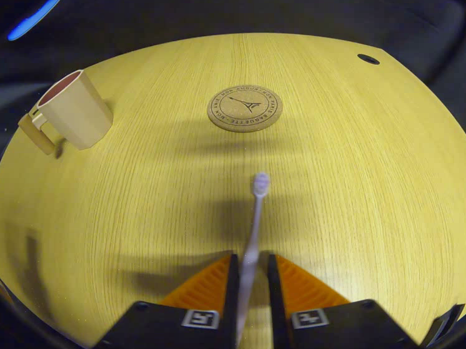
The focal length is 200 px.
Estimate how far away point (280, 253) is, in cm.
15.1
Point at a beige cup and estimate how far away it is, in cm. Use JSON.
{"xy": [84, 118], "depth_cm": 17.5}
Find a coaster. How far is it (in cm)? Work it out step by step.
Location: (245, 107)
Opposite edges: (207, 108), (282, 108)
Apparent size = 282 - 207 = 75 px
Actual size ≈ 9.2 cm
Distance = focal length × actual size / apparent size = 200 × 9.2 / 75 = 24.5 cm
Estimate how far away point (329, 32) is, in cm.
36.5
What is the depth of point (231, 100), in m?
0.243
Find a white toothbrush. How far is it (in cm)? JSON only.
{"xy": [262, 178], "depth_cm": 17.9}
